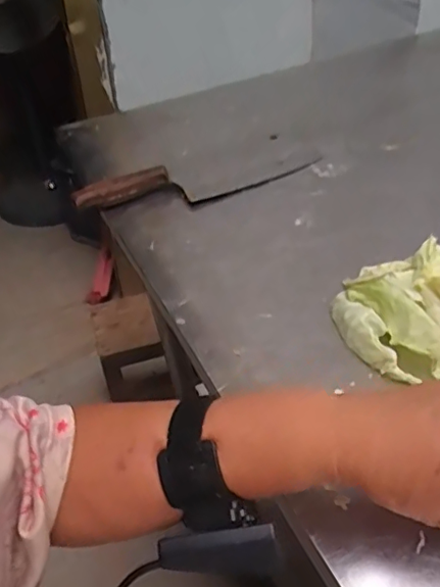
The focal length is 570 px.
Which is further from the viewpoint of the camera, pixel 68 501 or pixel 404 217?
pixel 404 217

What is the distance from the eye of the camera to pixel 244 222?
0.64 m

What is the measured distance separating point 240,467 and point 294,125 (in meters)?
0.64

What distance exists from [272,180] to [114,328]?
2.400 feet

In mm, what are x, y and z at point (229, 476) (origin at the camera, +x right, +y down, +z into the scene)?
(5, 101, 311)

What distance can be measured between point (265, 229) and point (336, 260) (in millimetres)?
94

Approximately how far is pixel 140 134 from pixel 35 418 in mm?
608

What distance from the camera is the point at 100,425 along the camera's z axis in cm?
33.9

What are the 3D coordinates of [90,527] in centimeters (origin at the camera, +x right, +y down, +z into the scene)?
(-7.7, 13.8, 33.0)

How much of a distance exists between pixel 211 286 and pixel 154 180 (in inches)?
8.73

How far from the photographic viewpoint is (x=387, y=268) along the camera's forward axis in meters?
0.54

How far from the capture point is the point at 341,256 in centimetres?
57.0

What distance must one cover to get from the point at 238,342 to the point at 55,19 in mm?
2174

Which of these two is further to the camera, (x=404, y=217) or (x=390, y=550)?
(x=404, y=217)

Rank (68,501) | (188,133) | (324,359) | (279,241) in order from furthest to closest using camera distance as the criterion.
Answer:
(188,133) > (279,241) > (324,359) > (68,501)

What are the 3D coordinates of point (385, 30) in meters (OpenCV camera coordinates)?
(0.361, -0.572, 1.286)

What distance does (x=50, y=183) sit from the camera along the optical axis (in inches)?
90.47

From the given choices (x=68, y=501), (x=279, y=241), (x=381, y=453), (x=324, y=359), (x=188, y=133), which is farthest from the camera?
(x=188, y=133)

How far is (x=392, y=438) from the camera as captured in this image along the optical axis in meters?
0.29

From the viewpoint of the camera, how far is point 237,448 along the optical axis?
0.31 meters

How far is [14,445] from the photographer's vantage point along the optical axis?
0.31m

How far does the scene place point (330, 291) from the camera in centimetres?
52.6

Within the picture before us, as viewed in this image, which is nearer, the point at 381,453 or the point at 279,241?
the point at 381,453
